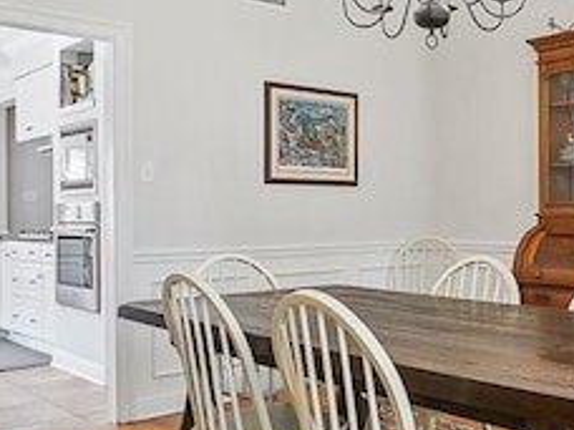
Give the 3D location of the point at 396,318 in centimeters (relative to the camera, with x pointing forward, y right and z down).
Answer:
(252, 35, 33)

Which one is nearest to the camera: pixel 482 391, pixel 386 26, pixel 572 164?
pixel 482 391

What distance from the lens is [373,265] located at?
5146mm

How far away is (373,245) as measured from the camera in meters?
5.14

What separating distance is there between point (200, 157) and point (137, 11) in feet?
2.65

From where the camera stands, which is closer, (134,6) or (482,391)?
(482,391)

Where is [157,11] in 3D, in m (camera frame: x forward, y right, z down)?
(4.29, -0.64, -1.06)

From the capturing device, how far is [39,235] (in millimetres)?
6622

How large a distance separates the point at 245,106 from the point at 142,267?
106 centimetres

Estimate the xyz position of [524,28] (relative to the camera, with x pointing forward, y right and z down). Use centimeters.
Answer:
(475, 148, -116)

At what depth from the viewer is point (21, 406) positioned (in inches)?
187

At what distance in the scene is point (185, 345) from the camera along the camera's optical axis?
7.87ft

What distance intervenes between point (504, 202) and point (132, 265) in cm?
226

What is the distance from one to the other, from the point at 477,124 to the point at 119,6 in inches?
89.9

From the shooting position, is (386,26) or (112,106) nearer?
(112,106)

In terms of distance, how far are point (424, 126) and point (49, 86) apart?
9.68 ft

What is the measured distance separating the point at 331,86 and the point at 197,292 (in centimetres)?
281

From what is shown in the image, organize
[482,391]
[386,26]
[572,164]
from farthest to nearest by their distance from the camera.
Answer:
[386,26] > [572,164] > [482,391]

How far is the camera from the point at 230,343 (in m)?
2.22

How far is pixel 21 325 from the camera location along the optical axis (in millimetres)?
6730

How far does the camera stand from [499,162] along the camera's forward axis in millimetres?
4934

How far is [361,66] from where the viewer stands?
16.5 feet

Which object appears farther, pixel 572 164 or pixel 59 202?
pixel 59 202
